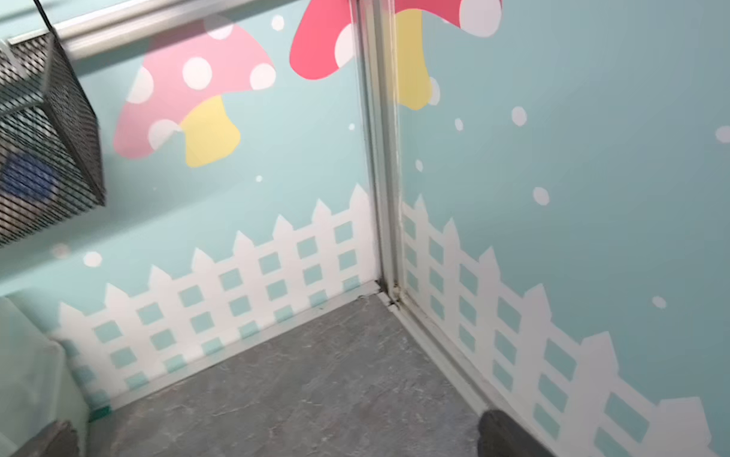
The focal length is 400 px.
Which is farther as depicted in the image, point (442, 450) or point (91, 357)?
point (91, 357)

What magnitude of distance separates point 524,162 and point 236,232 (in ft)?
1.167

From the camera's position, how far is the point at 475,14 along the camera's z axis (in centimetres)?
35.6

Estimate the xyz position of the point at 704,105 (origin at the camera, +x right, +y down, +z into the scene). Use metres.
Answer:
(0.166, -0.058, 0.249)

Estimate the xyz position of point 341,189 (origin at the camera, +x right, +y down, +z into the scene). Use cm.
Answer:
(-3.9, -5.3, 59.6)

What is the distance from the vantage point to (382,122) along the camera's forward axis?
0.538 m

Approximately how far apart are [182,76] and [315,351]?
37.9 cm

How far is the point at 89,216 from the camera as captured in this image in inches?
16.82

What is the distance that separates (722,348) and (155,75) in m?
0.496

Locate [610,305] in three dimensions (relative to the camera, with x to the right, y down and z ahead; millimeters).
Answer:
(176, 54, 352)

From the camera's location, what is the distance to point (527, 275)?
1.395 feet

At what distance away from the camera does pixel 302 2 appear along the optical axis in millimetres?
445

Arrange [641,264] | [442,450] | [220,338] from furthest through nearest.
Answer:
[220,338] → [442,450] → [641,264]

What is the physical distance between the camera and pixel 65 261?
0.433m

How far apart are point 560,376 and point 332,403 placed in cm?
24.4

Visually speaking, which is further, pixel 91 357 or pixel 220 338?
pixel 220 338

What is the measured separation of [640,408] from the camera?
1.196 feet

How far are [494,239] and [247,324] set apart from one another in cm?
38.6

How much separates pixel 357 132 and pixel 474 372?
1.069 ft

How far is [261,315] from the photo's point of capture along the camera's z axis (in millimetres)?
631

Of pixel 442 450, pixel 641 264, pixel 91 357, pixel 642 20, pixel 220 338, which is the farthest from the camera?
pixel 220 338

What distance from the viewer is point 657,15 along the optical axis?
0.250 metres

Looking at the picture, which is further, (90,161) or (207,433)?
(207,433)
